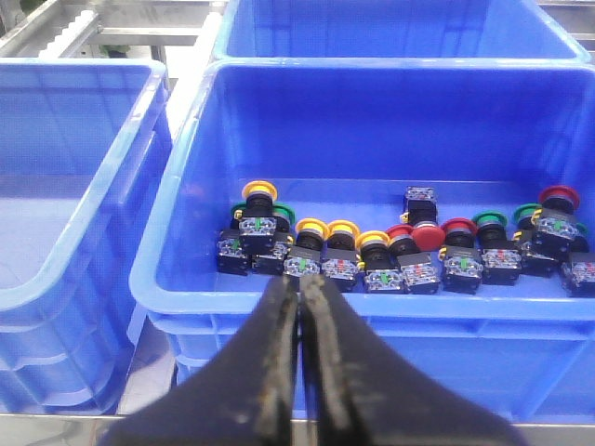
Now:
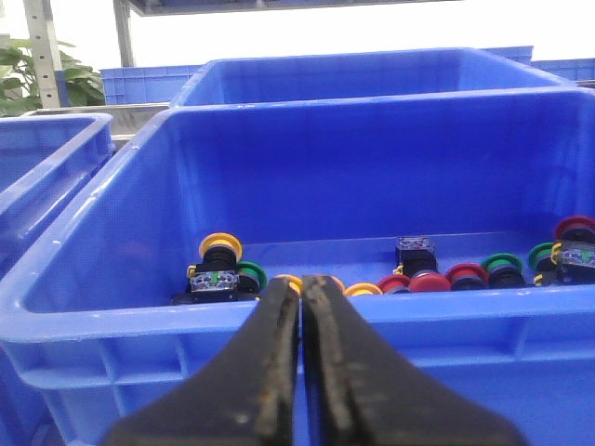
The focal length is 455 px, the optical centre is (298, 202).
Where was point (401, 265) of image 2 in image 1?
[407, 212]
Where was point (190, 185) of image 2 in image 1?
[231, 129]
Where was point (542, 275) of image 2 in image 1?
[521, 232]
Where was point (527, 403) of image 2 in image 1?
[480, 355]
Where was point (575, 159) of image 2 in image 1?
[573, 129]
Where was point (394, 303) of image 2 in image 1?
[402, 301]
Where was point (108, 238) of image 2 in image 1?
[187, 206]
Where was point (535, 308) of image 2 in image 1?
[493, 313]
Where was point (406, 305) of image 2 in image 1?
[410, 304]
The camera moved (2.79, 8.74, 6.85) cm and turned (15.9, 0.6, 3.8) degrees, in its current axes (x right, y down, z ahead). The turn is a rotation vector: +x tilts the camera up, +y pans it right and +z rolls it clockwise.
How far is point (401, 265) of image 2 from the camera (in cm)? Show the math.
Same point in image 1: (407, 212)
Lens distortion: small
Without the rotation = (407, 212) rotated by (-15.9, -0.6, -3.8) degrees = (411, 335)
Shift in y = 335 - 265 = 70 px
Pixels from centre = 335 - 202 = 133 px
Depth = (focal length × move down - pixels from centre × move ahead) / shift = (455 × 8.74 - 133 × 6.85) / 70 = (3976.7 - 911.05) / 70 = 3065.65 / 70 = 43.8 cm
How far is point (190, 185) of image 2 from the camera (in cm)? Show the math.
Same point in image 1: (231, 129)
Lens distortion: small
Without the rotation = (231, 129) rotated by (-15.9, -0.6, -3.8) degrees = (226, 261)
Shift in y = 261 - 185 = 76 px
Pixels from centre = 261 - 202 = 59 px
Depth = (focal length × move down - pixels from centre × move ahead) / shift = (455 × 8.74 - 59 × 6.85) / 76 = (3976.7 - 404.15) / 76 = 3572.55 / 76 = 47.0 cm
